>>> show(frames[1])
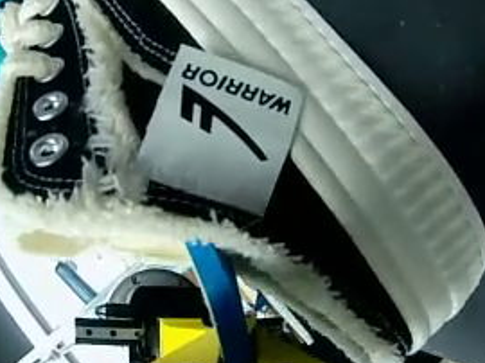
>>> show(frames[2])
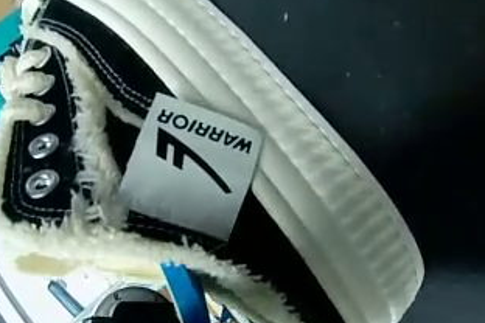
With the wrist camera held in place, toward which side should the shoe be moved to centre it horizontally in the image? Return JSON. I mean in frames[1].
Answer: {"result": "left"}
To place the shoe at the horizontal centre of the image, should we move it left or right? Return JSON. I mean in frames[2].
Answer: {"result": "left"}
